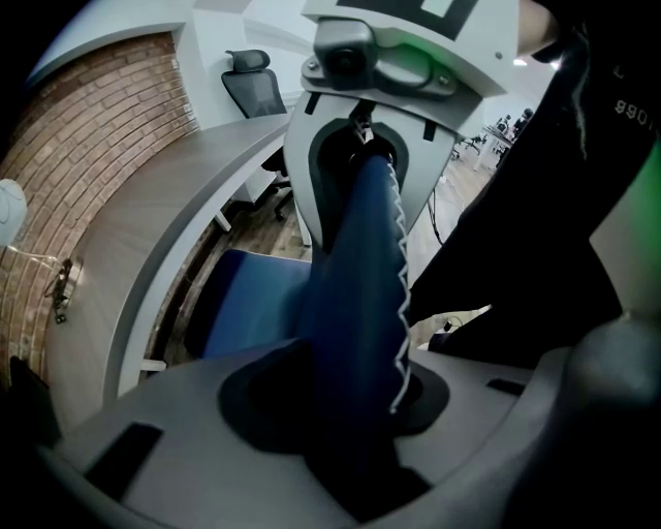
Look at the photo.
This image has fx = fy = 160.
Next: pixel (x=292, y=222) or pixel (x=246, y=162), which is closer to the camera?
pixel (x=246, y=162)
Compute the depth of pixel (x=329, y=128) in camera coordinates. Report lengths in inches. Digits only.
2.9
Estimate depth: pixel (x=288, y=159). Report lengths in inches. Digits only.
3.4
Estimate how far from the lens pixel (x=303, y=192) is. Report lengths in inches. Digits only.
3.8
